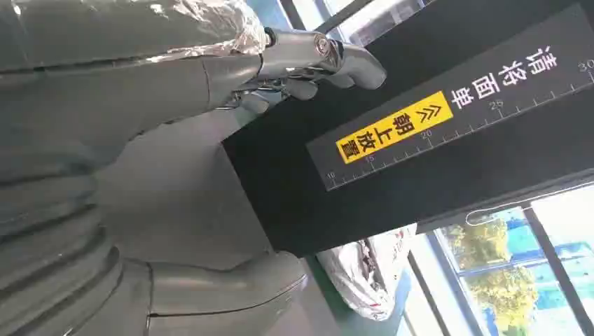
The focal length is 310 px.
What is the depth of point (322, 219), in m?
0.299
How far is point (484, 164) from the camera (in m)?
0.222
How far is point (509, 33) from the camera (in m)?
0.198
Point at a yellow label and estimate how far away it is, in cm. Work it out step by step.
Position in the image: (427, 112)
Edge pixels: (340, 153), (447, 103)
Size in the image = √((447 − 340)² + (153 − 103)²) = 118 px
Physical size ≈ 9.4 cm
Depth = focal length × physical size / size in the image = 310 × 9.4 / 118 = 24.7 cm
